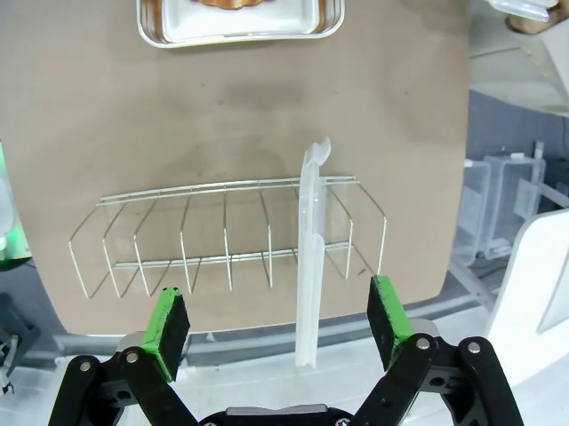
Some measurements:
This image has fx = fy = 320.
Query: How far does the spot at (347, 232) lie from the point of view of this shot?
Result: 15.7in
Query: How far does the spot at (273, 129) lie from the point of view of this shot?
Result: 13.3in
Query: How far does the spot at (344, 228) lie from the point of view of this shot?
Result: 15.6in
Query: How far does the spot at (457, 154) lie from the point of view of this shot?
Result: 14.9in
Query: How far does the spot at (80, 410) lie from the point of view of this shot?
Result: 2.6in
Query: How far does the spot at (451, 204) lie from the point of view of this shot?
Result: 16.0in
